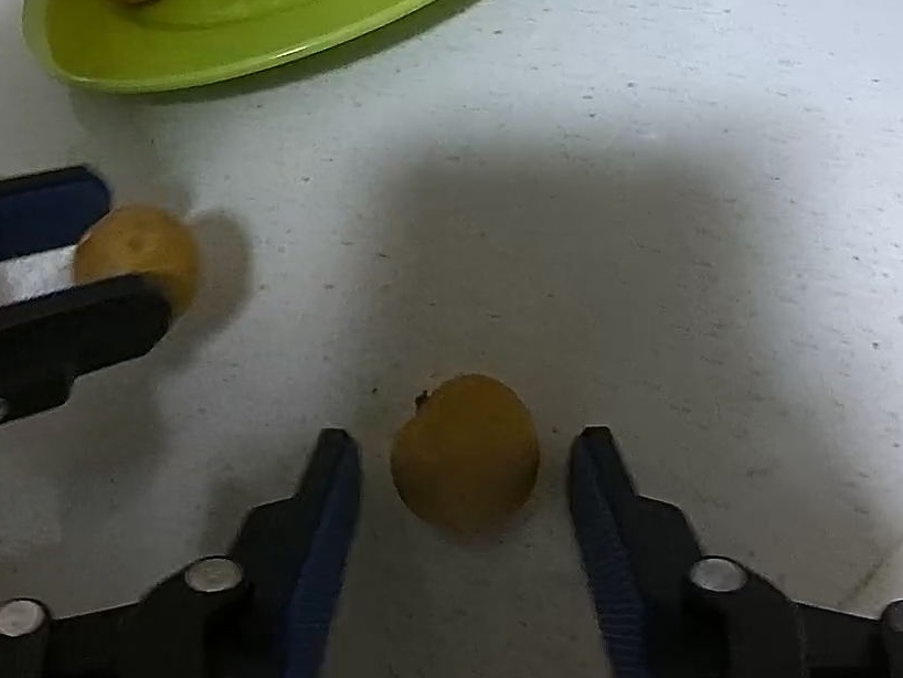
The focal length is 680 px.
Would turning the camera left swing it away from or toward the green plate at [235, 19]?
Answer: Toward
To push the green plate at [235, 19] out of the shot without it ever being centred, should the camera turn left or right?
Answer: Right
